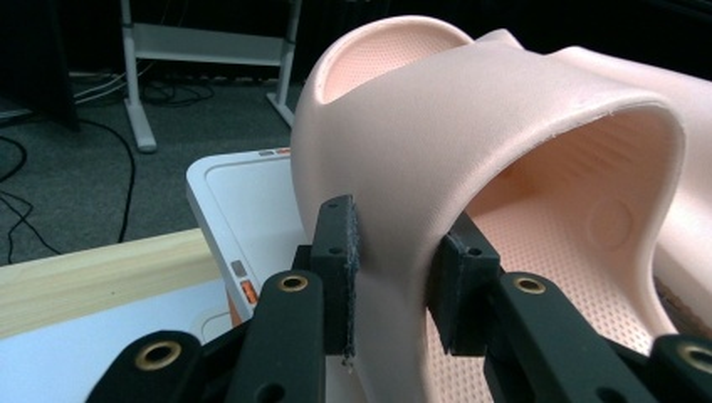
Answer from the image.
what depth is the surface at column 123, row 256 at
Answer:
37.1 centimetres.
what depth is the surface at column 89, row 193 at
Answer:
125.2 centimetres.
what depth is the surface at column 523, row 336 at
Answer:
6.0 centimetres.
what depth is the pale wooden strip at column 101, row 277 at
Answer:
34.6 centimetres.
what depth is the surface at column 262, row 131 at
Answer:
185.0 centimetres.
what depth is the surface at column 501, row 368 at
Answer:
7.1 centimetres.
